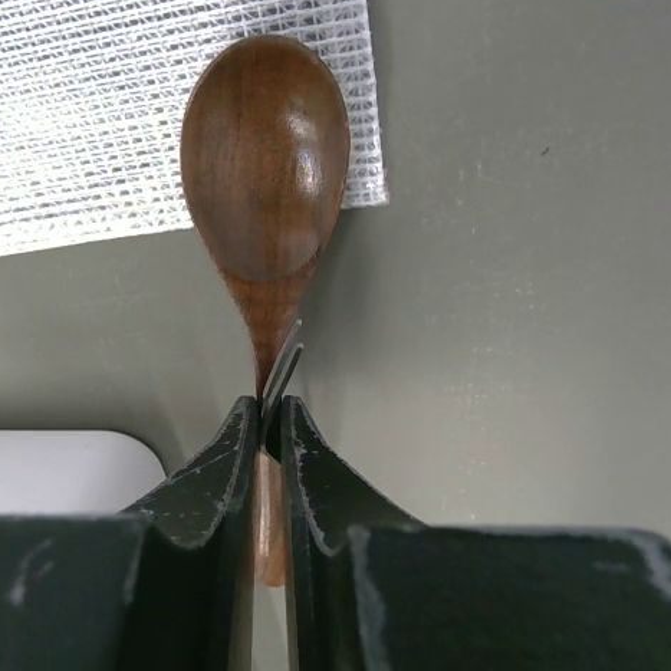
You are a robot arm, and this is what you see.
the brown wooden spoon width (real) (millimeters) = 28
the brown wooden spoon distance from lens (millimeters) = 101
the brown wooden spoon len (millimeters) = 73
